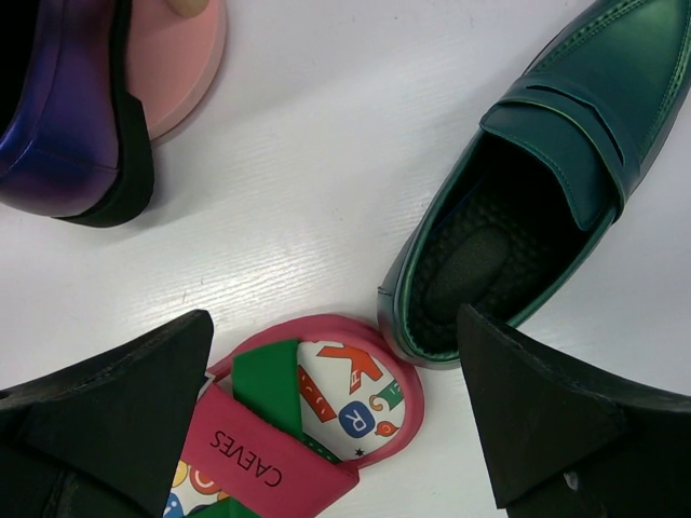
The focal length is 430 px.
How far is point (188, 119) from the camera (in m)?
0.326
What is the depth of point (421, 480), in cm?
29.5
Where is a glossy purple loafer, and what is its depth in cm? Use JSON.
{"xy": [76, 148], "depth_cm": 23.7}
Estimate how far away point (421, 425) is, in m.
0.296
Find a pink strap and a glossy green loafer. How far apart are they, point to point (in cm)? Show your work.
Pink strap: pixel (262, 466), depth ≈ 23.3 cm
Glossy green loafer: pixel (557, 157), depth ≈ 20.1 cm
Gap in the image plane ≈ 21.8 cm
Depth gap = 23.3 - 20.1 = 3.2 cm
Total distance = √(gap in the image plane² + depth gap²) = √(21.8² + 3.2²) = 22.0 cm
